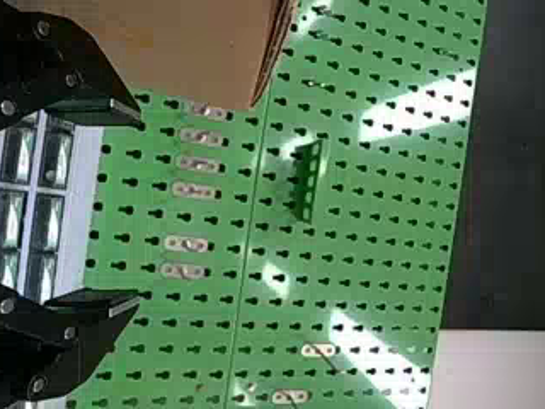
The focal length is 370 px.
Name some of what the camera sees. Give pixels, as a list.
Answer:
- box (183, 43)

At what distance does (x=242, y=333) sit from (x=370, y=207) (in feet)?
1.223

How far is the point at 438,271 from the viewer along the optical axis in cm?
83.6

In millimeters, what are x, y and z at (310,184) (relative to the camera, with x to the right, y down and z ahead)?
(76, -38, 713)

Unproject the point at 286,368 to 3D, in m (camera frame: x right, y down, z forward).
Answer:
(0.031, 0.339, 0.752)

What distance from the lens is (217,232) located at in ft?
2.320

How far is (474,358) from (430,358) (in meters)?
0.366

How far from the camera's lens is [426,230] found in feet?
2.705

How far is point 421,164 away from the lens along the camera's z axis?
2.688 ft

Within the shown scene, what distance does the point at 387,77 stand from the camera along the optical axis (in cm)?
79.5

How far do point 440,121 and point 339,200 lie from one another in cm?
31.4

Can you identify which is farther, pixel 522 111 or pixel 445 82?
pixel 522 111

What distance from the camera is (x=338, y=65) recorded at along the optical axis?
0.768m

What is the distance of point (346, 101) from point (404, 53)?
0.603ft

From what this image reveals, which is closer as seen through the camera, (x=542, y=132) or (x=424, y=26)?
(x=424, y=26)

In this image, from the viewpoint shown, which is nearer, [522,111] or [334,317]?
[334,317]

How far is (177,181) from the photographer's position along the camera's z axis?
2.254 ft

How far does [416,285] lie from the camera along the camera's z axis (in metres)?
0.821
